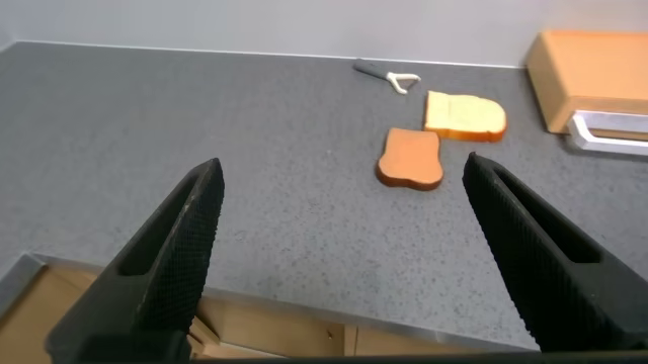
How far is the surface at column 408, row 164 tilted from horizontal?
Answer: 1°
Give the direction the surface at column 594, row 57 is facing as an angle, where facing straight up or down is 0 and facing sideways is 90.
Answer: 0°
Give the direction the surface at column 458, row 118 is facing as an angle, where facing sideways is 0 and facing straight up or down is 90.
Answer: 89°
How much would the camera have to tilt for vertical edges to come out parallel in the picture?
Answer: 50°
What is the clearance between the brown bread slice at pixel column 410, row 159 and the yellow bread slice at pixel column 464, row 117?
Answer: 1.5 cm
